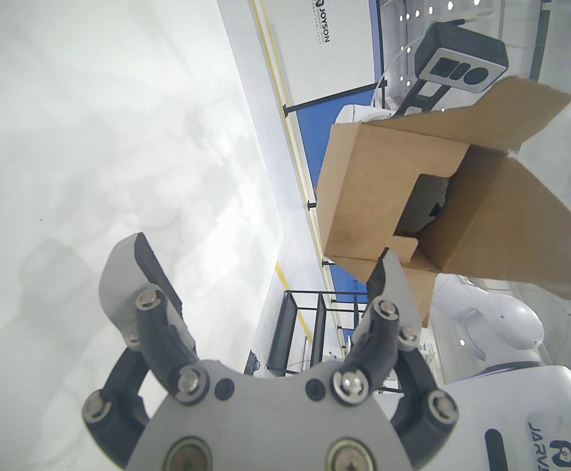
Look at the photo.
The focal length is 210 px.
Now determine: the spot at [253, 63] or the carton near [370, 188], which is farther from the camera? The spot at [253, 63].
